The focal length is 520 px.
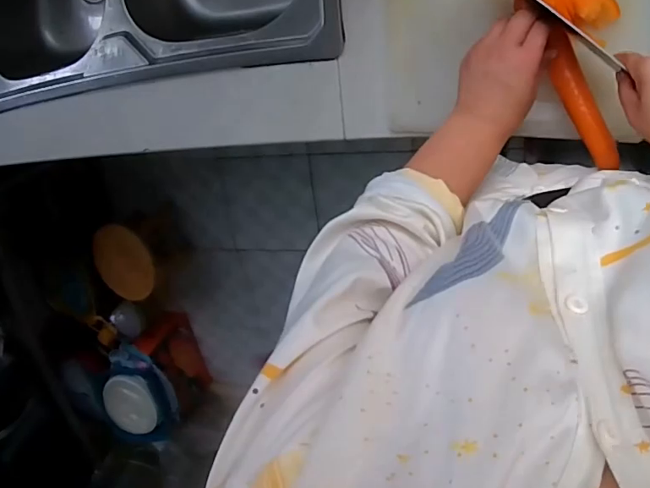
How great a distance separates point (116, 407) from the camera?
151.9 cm

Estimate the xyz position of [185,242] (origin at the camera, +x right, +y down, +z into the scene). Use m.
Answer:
(-0.462, 0.001, 1.661)

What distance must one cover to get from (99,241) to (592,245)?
4.853 feet

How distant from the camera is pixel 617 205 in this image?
0.326 meters

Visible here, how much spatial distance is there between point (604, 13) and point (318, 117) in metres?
0.350

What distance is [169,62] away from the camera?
646mm

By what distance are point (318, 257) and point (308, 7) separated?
0.328 metres

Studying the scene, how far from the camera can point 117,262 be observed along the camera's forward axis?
1.487 m

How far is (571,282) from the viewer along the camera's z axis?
11.73 inches

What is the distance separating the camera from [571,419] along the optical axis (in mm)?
217

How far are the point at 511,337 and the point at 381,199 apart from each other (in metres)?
0.157

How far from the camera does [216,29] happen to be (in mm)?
655

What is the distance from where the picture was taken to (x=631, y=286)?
10.33 inches

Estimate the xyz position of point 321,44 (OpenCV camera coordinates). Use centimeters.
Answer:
(-1.3, -22.5, 57.0)

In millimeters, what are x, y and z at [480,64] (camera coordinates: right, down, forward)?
(131, -158, 420)

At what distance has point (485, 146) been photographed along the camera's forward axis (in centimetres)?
41.4
